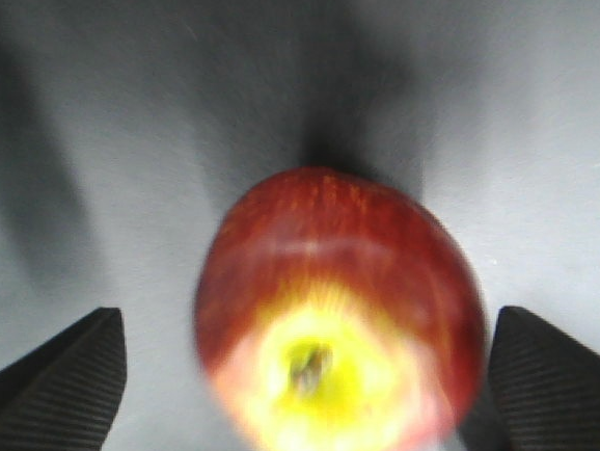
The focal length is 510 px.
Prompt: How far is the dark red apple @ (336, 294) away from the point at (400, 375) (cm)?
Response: 2.1 cm

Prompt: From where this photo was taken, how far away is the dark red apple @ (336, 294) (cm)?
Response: 10.2 cm

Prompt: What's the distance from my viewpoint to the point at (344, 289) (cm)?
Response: 10.2 cm

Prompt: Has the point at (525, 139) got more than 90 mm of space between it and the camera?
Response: yes

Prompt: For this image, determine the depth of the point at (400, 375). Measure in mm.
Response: 105 mm

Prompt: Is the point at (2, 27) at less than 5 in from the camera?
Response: no

